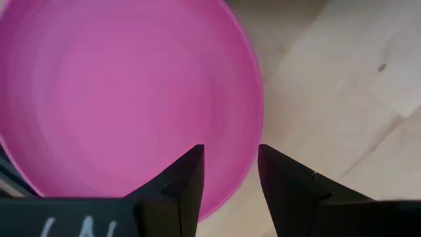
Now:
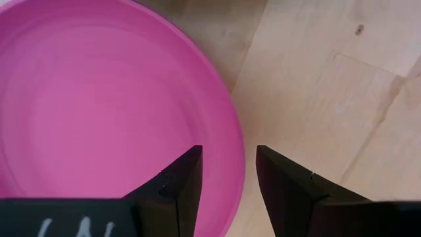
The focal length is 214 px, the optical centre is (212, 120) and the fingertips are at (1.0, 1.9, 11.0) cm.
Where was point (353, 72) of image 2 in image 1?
[365, 101]
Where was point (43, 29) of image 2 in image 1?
out of view
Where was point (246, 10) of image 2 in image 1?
[295, 18]
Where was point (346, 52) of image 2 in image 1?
[365, 83]
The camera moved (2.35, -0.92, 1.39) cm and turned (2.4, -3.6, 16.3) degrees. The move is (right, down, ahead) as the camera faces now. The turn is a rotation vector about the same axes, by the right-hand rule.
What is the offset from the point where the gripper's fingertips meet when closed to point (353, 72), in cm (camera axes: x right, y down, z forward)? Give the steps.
In image 1: (365, 101)
Lens distortion: small
Corrected for the turn = (365, 101) rotated by (-2.4, 3.6, -16.3) degrees = (374, 63)
Shift in x = 374 − 353 = 21 px
Pixels from centre = 374 − 212 = 162 px
Depth = (focal length × move right − pixels from centre × move ahead) ÷ shift = (214 × 2.35 − 162 × 1.39) ÷ 21 = (502.9 − 225.18) ÷ 21 = 277.72 ÷ 21 = 13.2 cm
Right of the camera = (x − centre x) × depth ÷ focal length = (353 − 212) × 13.2 ÷ 214 = 8.7 cm
Down from the camera = (y − centre y) × depth ÷ focal length = (72 − 120) × 13.2 ÷ 214 = -3.0 cm
Offset = (right, down, depth) − fingertips = (8.7, -3.0, 13.2) − (1.0, 1.9, 11.0) = (7.7, -4.9, 2.2) cm
Is that point where the fingertips would close? no
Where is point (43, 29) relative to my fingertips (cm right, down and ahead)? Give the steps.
In image 1: out of view, so can't triangulate
Depth by eye ≈ 13.1 cm
Right of the camera ≈ -10.5 cm
Down from the camera ≈ -5.7 cm
Offset = (right, down, depth) − fingertips = (-10.5, -5.7, 13.1) − (1.0, 1.9, 11.0) = (-11.5, -7.6, 2.1) cm
Is that point where the fingertips would close? no
